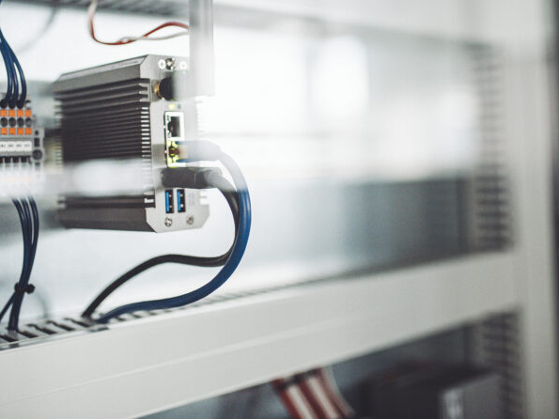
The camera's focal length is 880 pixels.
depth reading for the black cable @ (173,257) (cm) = 48
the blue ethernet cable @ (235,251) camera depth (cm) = 46
